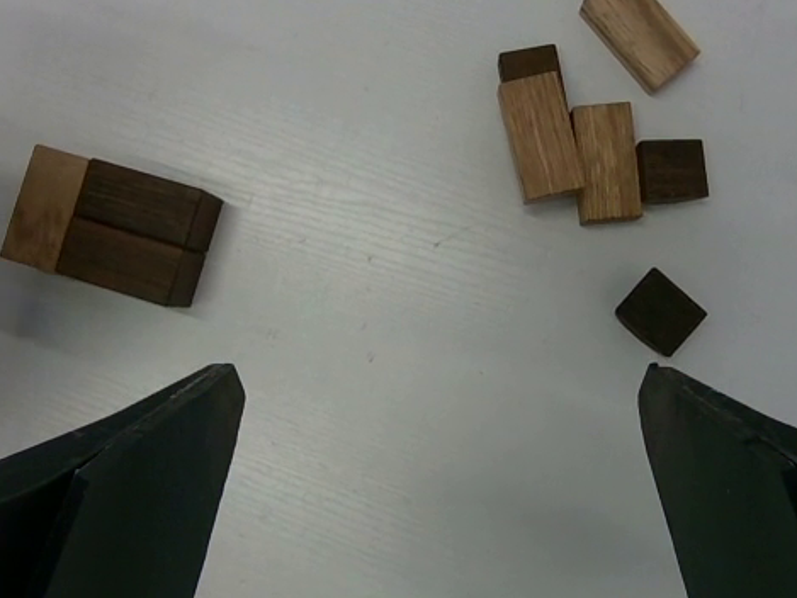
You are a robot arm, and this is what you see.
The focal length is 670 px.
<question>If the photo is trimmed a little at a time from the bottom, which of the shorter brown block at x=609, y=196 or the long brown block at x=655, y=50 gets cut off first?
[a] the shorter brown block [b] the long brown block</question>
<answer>a</answer>
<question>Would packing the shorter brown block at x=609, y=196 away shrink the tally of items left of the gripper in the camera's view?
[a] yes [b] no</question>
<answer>b</answer>
